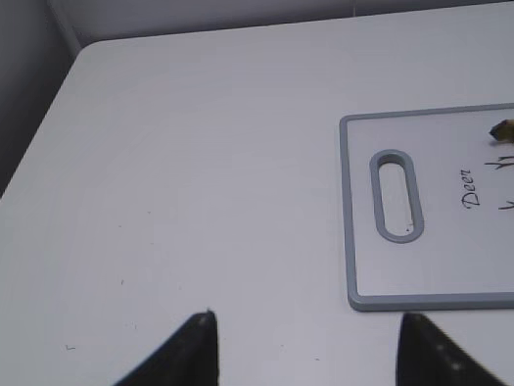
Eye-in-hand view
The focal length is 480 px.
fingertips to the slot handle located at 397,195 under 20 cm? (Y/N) N.
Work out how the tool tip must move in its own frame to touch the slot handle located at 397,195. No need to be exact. Right by 9 cm / down by 6 cm / forward by 31 cm.
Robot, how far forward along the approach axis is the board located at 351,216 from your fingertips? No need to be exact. 30 cm.
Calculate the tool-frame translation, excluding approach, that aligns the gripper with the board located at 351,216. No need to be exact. Right by 4 cm / down by 7 cm.
